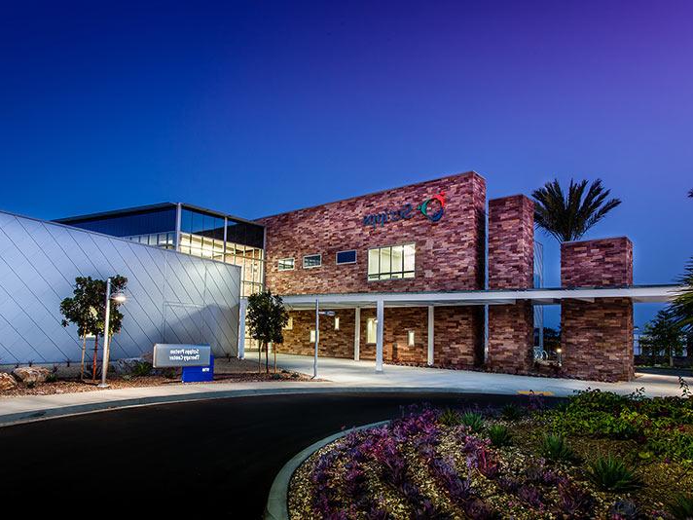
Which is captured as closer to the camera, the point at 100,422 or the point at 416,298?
the point at 100,422

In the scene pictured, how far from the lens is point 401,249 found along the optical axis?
28286mm

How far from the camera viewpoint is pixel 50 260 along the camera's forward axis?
17465mm

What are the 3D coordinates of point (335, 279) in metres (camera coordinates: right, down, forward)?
(-0.68, 1.21, 31.20)

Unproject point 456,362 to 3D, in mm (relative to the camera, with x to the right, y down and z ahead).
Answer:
(5485, 5098, 25595)

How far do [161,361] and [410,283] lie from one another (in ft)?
48.5

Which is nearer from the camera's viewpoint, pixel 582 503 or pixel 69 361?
pixel 582 503

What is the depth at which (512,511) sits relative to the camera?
4.45 metres

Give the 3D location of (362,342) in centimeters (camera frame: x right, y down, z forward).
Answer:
(94, 482, 3014)

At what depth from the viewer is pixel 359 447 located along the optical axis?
665 centimetres

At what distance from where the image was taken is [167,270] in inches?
882

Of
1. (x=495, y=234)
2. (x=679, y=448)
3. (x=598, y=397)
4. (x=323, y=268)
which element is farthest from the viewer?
(x=323, y=268)

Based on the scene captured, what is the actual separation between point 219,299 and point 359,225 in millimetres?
9461

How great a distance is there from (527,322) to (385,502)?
20575mm

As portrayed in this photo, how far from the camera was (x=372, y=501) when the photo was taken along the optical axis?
4.89 m

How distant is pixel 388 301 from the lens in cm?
2474

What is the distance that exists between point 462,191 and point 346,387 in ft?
44.0

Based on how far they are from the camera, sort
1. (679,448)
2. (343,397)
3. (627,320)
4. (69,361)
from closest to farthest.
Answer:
(679,448)
(343,397)
(69,361)
(627,320)

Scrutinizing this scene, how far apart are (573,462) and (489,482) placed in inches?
42.6

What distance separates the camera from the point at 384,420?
33.9 feet

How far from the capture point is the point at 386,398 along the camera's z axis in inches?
568

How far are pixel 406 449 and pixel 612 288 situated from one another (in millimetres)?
15811
